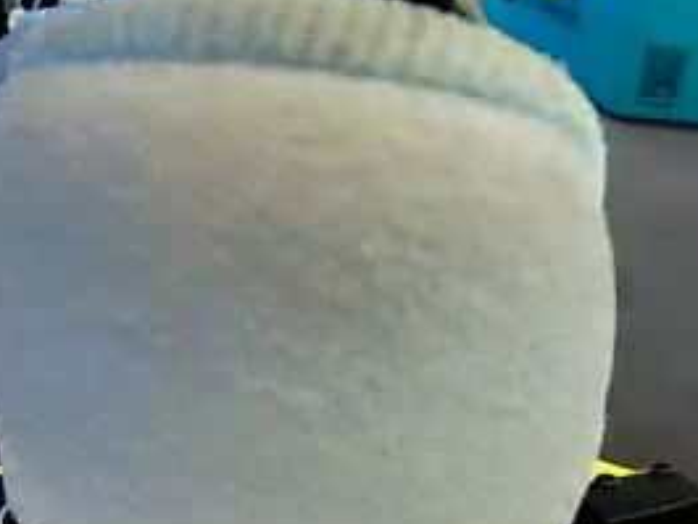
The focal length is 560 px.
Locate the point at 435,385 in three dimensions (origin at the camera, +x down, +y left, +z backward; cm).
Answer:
(1.0, -0.7, -4.5)

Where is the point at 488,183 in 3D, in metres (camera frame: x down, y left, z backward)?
(-0.006, -0.011, -0.044)

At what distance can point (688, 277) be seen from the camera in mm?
213

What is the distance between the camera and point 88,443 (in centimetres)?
4.5

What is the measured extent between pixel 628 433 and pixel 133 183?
16.0cm

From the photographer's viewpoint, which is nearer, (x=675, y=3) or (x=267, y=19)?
(x=267, y=19)

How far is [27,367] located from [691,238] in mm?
281

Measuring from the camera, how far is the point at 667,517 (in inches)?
2.57

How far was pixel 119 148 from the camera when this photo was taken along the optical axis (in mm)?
41

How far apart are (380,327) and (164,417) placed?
0.020 metres

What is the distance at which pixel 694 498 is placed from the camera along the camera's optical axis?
0.217ft

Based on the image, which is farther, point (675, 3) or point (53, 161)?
point (675, 3)

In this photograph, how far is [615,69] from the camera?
362 mm

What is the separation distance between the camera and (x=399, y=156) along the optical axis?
42 millimetres

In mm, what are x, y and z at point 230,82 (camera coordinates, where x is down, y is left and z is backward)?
(-14, 9, -42)

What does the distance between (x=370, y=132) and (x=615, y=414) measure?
151 millimetres

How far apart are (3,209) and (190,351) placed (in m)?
0.022

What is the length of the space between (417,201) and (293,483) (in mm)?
25

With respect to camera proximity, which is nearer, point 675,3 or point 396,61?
point 396,61

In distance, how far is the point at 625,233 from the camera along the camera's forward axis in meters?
0.240

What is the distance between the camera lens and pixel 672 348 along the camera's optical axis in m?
0.178
